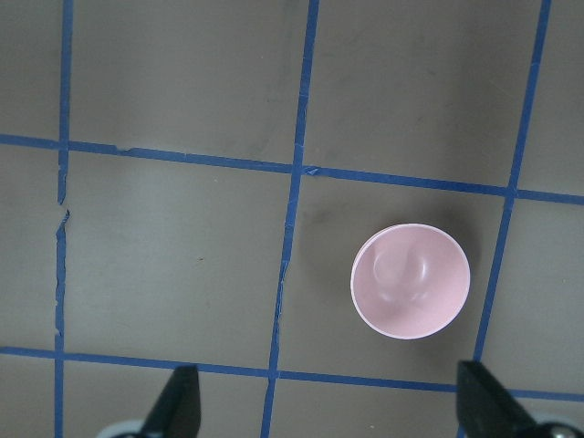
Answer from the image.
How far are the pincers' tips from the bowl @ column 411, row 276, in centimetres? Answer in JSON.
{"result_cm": 33.6}
